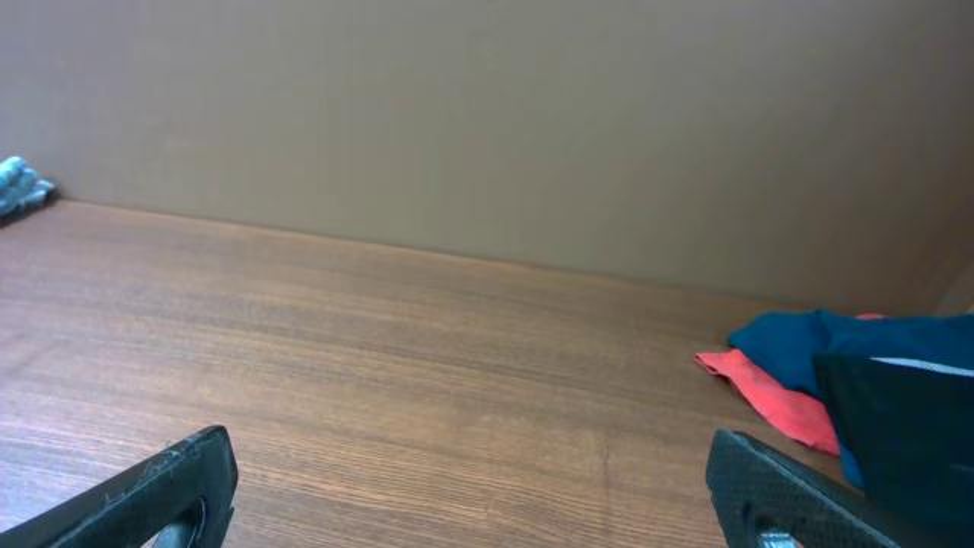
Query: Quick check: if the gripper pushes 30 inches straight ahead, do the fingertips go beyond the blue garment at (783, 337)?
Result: Yes
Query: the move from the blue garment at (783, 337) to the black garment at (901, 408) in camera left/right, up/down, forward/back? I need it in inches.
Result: 1 to the right, 1 down, 4 back
